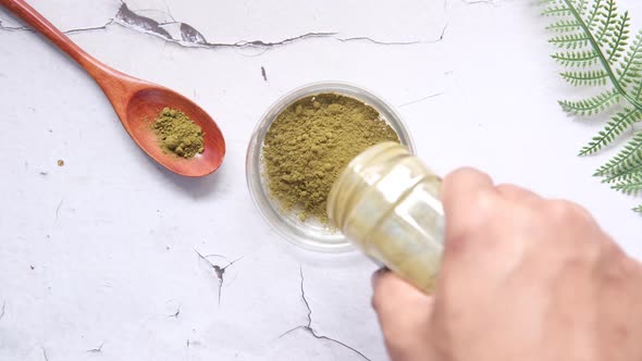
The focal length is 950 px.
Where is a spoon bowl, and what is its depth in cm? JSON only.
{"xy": [149, 140], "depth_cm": 46.2}
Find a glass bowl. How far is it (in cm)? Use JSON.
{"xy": [257, 176], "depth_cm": 45.1}
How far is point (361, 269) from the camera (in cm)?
46.1
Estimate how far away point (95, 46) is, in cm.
46.6
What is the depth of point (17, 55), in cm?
46.8
